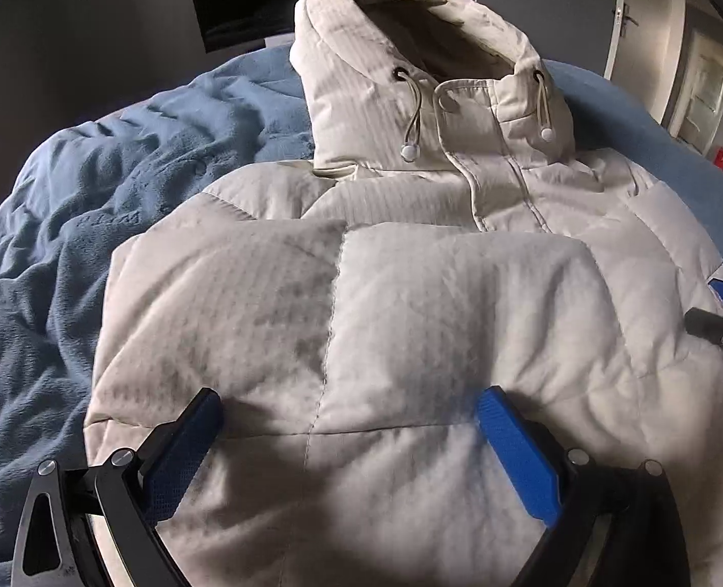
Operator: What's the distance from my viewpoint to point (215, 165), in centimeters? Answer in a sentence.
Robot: The depth of point (215, 165) is 25.2 cm.
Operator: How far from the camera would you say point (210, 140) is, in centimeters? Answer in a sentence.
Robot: The range from the camera to point (210, 140) is 27.4 cm.
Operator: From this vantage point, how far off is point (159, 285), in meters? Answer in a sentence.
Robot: Point (159, 285) appears at a camera distance of 0.126 m.
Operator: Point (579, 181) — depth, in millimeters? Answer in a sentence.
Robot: In camera coordinates, point (579, 181) has a depth of 209 mm.
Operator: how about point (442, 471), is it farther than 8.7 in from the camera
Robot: No.
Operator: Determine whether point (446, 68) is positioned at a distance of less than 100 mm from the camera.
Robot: No.
